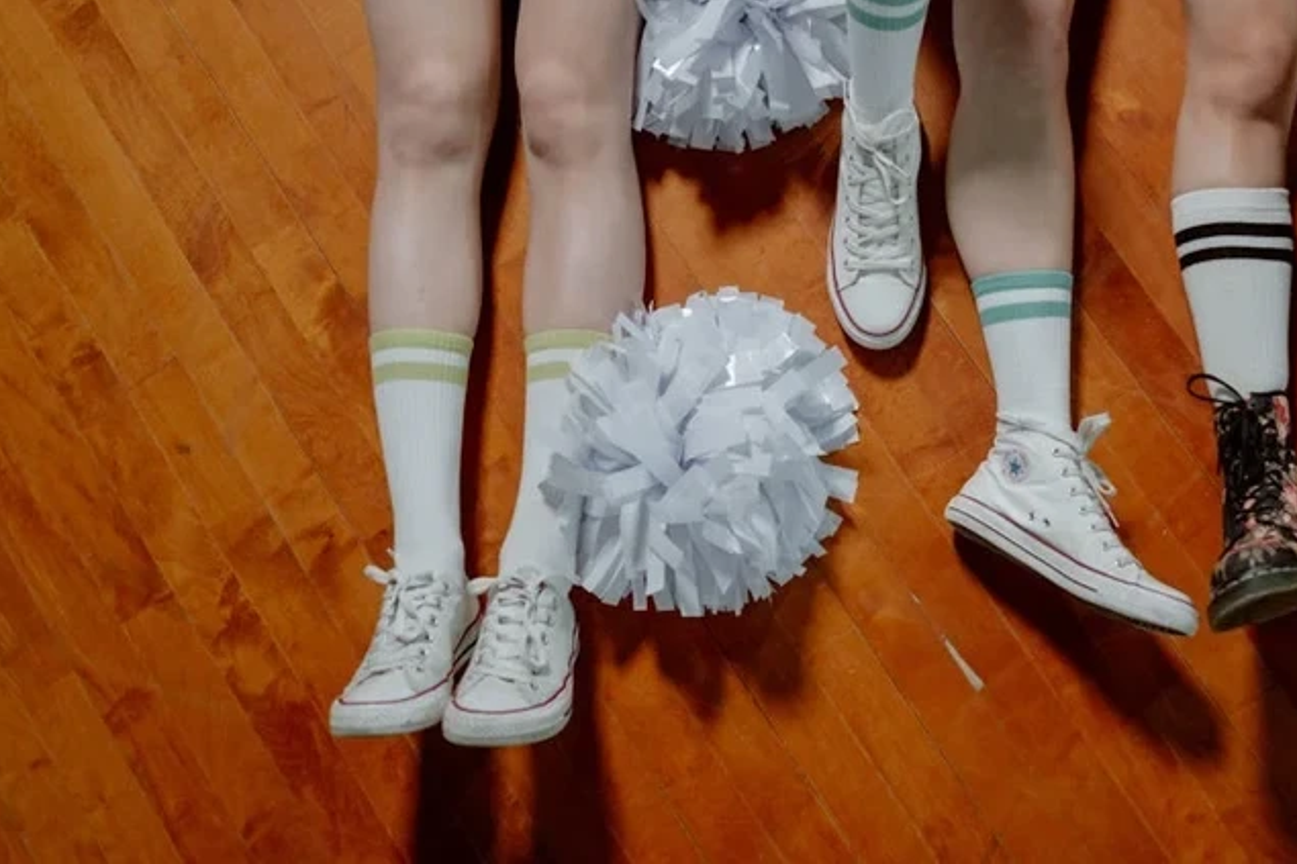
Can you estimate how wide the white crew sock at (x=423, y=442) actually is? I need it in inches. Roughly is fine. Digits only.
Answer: 3
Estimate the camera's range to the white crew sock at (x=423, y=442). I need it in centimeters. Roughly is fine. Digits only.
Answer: 206
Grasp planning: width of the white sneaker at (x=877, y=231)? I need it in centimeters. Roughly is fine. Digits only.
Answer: 9
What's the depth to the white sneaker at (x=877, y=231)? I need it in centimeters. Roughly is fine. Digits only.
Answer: 210
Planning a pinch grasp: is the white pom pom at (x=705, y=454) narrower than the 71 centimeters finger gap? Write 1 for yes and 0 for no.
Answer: 1
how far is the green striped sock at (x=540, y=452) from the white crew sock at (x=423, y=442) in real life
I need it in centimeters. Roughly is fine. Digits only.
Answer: 12
